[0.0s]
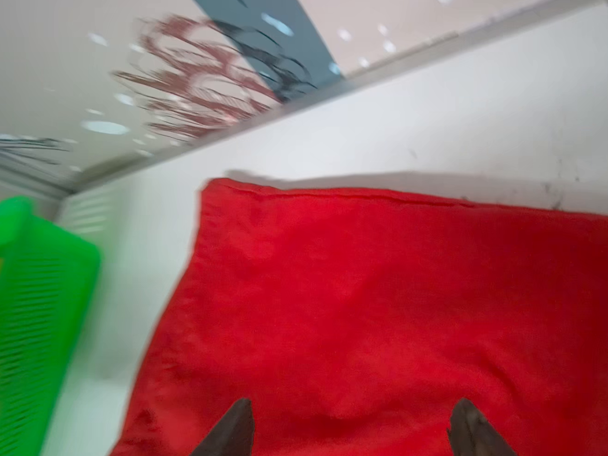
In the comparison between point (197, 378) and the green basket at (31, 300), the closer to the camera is point (197, 378).
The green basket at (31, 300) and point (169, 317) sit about 19.5 cm from each other.
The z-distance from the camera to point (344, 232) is 23.3 cm.
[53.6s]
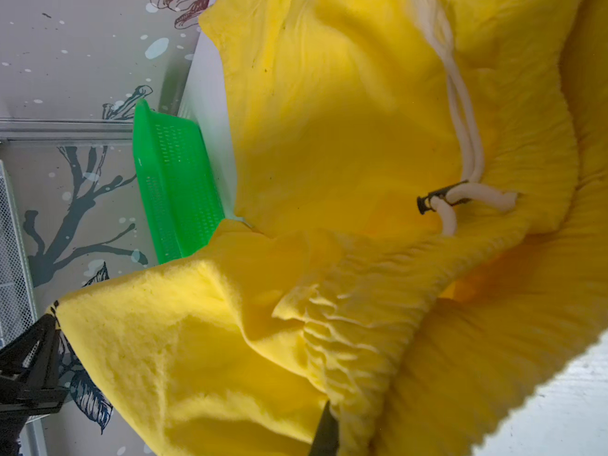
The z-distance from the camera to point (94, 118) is 83.3 cm.
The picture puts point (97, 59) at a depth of 67.6 cm.
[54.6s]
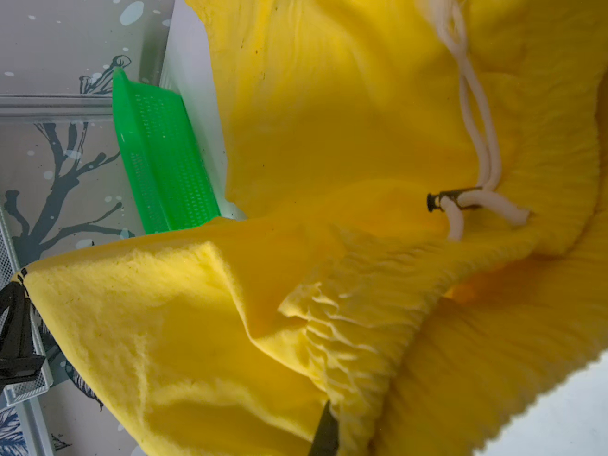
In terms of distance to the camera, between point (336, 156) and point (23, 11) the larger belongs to point (23, 11).
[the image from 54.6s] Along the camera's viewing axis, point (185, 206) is 60.0 cm out.
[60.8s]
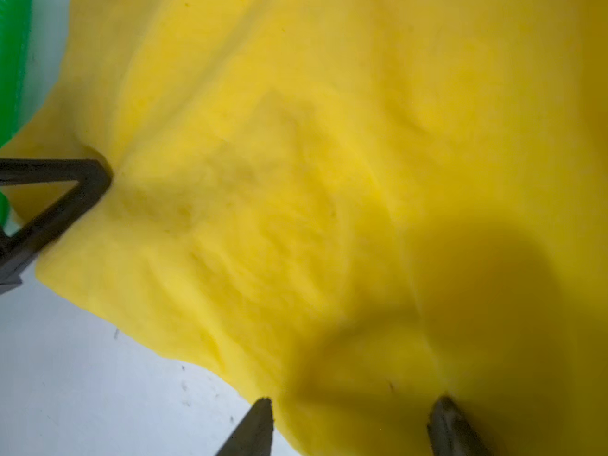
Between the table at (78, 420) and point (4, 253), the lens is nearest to point (4, 253).
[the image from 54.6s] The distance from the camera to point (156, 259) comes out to 19.5 cm.
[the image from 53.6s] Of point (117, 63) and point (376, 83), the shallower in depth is point (376, 83).
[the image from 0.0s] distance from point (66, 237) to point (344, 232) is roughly 39.8 cm
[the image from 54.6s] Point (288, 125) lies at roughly 35.6 cm from the camera.
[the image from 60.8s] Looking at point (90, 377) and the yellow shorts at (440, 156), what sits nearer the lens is the yellow shorts at (440, 156).
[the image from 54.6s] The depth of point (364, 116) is 25.7 cm.
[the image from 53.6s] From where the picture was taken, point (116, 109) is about 81.9 cm away.
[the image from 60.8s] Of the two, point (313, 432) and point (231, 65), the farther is point (231, 65).
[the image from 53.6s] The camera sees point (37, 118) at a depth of 79.1 cm.
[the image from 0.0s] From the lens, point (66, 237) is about 45.4 cm away.
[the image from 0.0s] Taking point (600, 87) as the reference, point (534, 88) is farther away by 2.4 cm.
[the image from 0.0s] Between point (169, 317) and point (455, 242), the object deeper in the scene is point (169, 317).
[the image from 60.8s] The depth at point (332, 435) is 10.3 cm.
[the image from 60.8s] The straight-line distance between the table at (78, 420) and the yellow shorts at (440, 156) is 27.6 cm.
